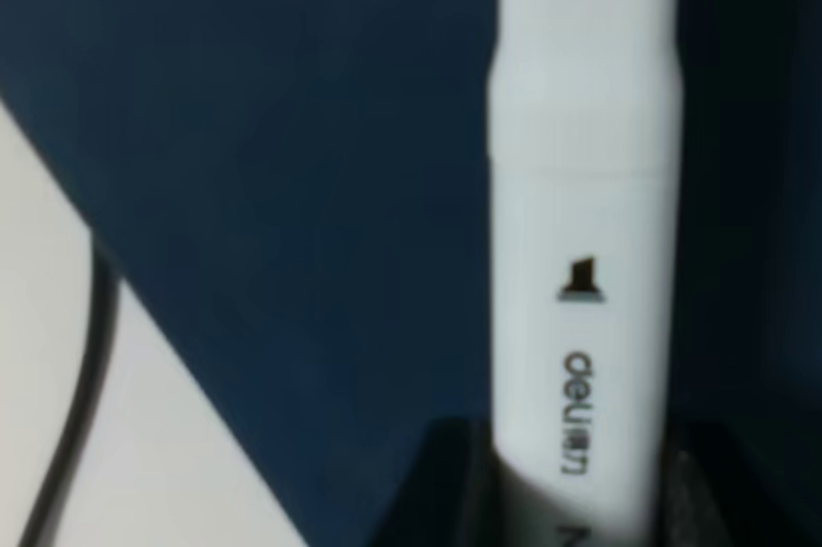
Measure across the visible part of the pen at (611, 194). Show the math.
Actual size ~ 1.5 cm
Opposite edges: (490, 193), (679, 195)
Size in the image = sqrt((679 - 490)**2 + (195 - 193)**2) = 189 px
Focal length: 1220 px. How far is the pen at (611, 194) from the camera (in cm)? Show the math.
Distance = focal length * actual size / size in the image = 1220 * 1.5 / 189 = 9.7 cm
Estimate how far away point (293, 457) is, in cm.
15.2
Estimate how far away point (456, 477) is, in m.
0.10
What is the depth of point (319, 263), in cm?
14.3
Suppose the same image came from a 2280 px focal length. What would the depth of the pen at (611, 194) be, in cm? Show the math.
Distance = focal length * actual size / size in the image = 2280 * 1.5 / 189 = 18.1 cm
